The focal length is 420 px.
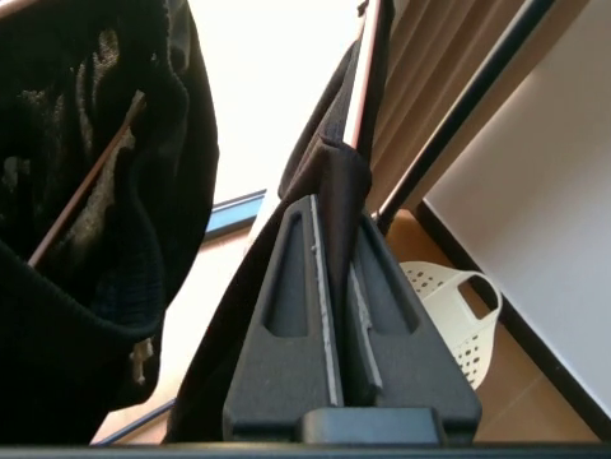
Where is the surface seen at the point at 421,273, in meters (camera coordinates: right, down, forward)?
(0.346, 0.130, 1.240)

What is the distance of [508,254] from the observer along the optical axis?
151.3 centimetres

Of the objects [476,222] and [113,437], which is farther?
[476,222]

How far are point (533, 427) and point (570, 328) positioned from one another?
35.1cm

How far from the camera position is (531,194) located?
1.393 m

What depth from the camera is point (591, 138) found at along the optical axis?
3.993 ft

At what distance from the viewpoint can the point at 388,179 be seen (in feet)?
3.574

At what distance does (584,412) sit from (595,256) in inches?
21.92

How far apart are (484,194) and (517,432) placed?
80.4 cm

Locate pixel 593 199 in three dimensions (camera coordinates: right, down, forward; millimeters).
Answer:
(867, -90, 1251)

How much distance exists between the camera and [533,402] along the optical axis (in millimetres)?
1407

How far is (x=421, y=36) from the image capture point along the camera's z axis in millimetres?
751

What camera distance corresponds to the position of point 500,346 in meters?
1.515

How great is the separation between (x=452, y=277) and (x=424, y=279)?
0.080 metres

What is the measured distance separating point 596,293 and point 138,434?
1.405 metres

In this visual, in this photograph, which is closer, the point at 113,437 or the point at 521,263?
the point at 113,437

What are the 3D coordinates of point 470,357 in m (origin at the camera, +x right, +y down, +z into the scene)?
(0.492, 0.382, 1.240)

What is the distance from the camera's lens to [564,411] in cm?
142.2

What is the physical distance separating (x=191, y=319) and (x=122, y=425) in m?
0.333

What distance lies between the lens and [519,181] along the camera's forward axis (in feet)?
4.629
